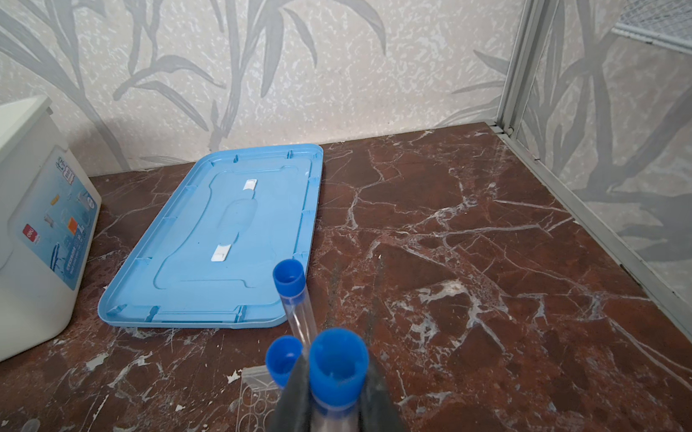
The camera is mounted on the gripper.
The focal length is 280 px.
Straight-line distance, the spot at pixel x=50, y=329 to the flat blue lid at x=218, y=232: 20 centimeters.
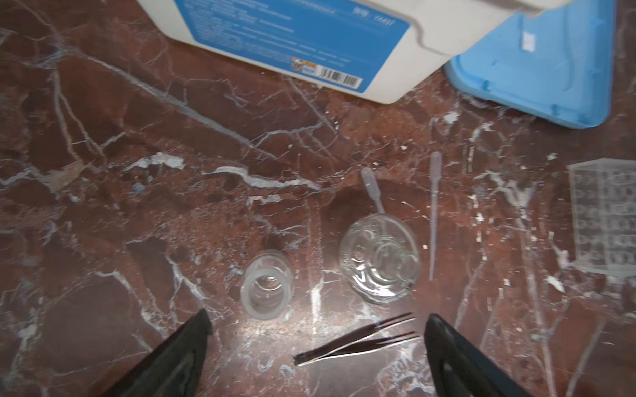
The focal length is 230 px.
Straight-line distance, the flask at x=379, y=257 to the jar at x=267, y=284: 10 centimeters.
